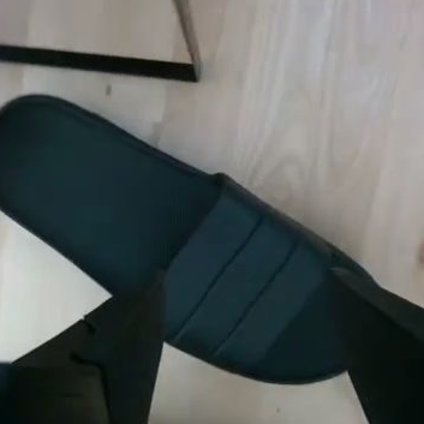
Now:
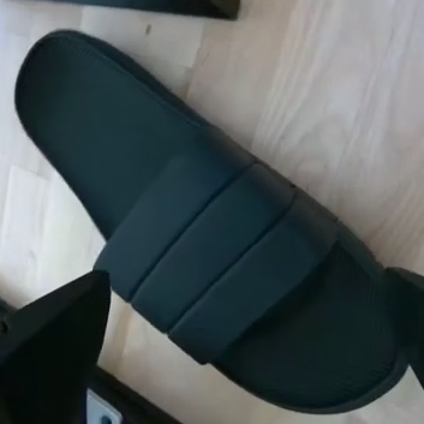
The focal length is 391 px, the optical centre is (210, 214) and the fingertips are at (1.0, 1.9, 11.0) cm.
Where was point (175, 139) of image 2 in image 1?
[180, 189]
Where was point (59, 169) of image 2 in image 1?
[37, 233]
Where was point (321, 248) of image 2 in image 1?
[325, 261]
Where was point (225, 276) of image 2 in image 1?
[260, 293]
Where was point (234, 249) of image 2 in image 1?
[265, 271]
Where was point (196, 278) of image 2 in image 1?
[236, 300]
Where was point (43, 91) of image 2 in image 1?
[12, 156]
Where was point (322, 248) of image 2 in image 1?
[326, 261]
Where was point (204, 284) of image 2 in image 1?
[244, 303]
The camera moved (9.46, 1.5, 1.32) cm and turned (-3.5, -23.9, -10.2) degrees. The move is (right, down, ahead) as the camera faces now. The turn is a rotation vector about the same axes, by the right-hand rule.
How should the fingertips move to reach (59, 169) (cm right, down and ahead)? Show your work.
Match in image 1: (37, 233)
Lens distortion: small
Corrected for the turn = (37, 233) rotated by (3.5, 23.9, 10.2) degrees = (211, 194)
Shift in x = 211 − 59 = 152 px
Pixels from centre = 211 − 210 = 1 px
Depth = (focal length × move right − pixels from centre × move ahead) / shift = (391 × 9.46 − 1 × 1.32) / 152 = (3698.86 − 1.32) / 152 = 3697.54 / 152 = 24.3 cm
Right of the camera = (x − centre x) × depth / focal length = (59 − 210) × 24.3 / 391 = -9.4 cm
Down from the camera = (y − centre y) × depth / focal length = (169 − 214) × 24.3 / 391 = -2.8 cm
Offset = (right, down, depth) − fingertips = (-9.4, -2.8, 24.3) − (1.0, 1.9, 11.0) = (-10.4, -4.7, 13.3) cm
Would closing now pinch that exact spot? no
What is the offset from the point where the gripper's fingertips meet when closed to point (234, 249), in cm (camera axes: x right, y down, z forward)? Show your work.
Match in image 1: (265, 271)
Lens distortion: small
Corrected for the turn = (265, 271) rotated by (3.5, 23.9, 10.2) degrees = (440, 280)
Shift in x = 440 − 234 = 206 px
Pixels from centre = 440 − 210 = 230 px
Depth = (focal length × move right − pixels from centre × move ahead) / shift = (391 × 9.46 − 230 × 1.32) / 206 = (3698.86 − 303.6) / 206 = 3395.26 / 206 = 16.5 cm
Right of the camera = (x − centre x) × depth / focal length = (234 − 210) × 16.5 / 391 = 1.0 cm
Down from the camera = (y − centre y) × depth / focal length = (249 − 214) × 16.5 / 391 = 1.5 cm
Offset = (right, down, depth) − fingertips = (1.0, 1.5, 16.5) − (1.0, 1.9, 11.0) = (0.0, -0.4, 5.5) cm
Would closing now pinch that exact spot? no
